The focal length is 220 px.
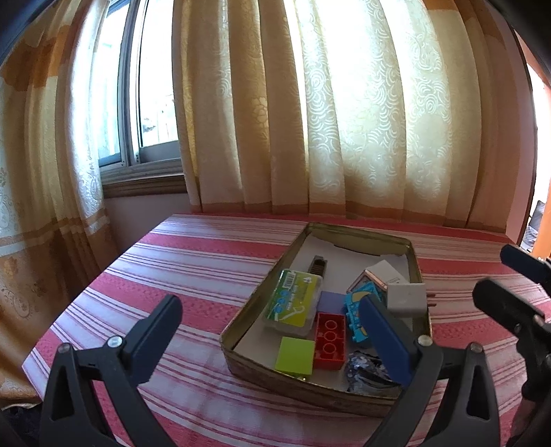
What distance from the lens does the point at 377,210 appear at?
0.501 meters

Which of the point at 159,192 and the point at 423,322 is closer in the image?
the point at 423,322

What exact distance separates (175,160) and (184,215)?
211mm

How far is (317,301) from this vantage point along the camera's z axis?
0.223m

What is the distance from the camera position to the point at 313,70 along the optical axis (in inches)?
13.99

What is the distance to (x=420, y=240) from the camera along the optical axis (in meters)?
0.413

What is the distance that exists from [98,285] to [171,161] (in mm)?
472

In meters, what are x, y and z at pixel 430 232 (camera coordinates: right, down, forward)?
(0.403, 0.017, 0.447)

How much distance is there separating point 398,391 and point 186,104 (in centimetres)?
64.6

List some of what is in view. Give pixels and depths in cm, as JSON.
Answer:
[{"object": "tin", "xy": [349, 229], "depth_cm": 36.5}, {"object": "striped worktop", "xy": [192, 261], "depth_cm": 35.9}, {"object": "curtains", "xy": [345, 112], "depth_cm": 43.7}]

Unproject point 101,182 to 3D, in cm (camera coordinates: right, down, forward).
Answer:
(-67.9, -17.5, 61.7)

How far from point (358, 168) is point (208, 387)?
0.514 m

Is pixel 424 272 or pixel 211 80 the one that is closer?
pixel 424 272

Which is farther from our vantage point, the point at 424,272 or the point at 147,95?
the point at 147,95

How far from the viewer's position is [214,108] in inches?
16.74

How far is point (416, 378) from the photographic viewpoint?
4.3cm

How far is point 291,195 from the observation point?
51.4 centimetres

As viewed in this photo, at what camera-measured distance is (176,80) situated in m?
0.407
